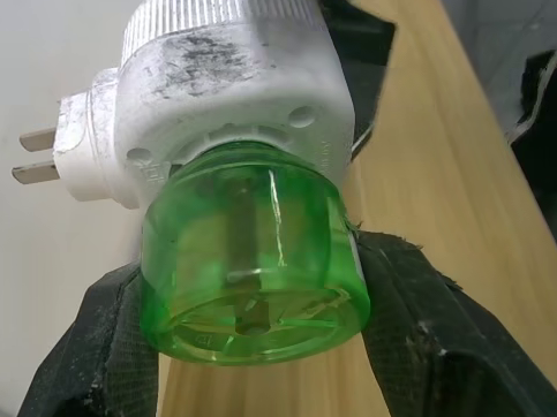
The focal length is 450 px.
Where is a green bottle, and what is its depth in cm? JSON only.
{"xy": [253, 280], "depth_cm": 7.3}
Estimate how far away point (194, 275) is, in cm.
7.5
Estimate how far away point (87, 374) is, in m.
0.065
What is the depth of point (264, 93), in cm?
8.7
